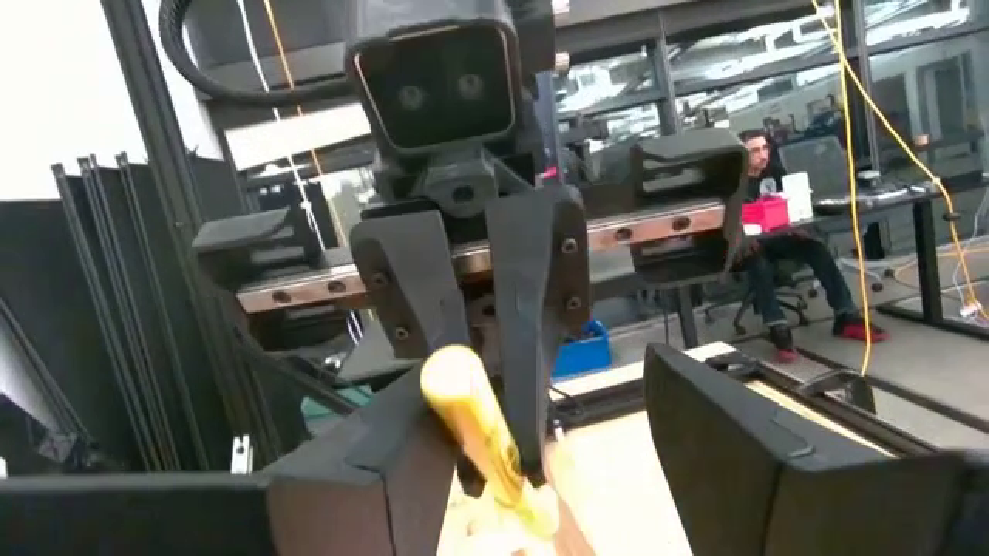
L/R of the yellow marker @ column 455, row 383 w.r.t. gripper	left
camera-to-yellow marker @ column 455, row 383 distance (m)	0.08
